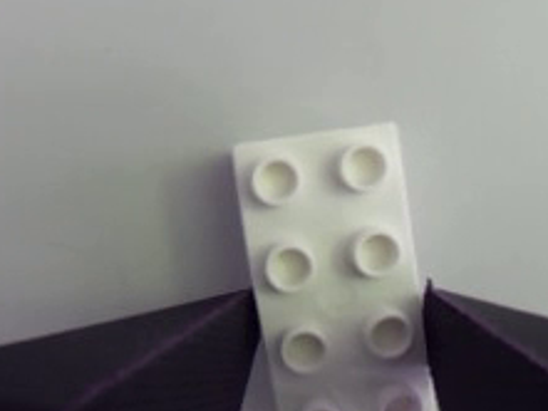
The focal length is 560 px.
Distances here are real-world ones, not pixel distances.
The vector from the spot at (494,63) to the spot at (348,164) has a length of 5.1 cm.
When the spot at (358,90) and the spot at (447,397) are compared by camera distance, the farther is the spot at (358,90).
With the spot at (348,164) set to zero depth, the spot at (442,216) sits at 2.4 cm.
As the crow flies, the spot at (147,191) to the spot at (447,397) is 7.7 cm.
Relative to the camera, the spot at (6,313) sits at a depth of 12.7 cm.
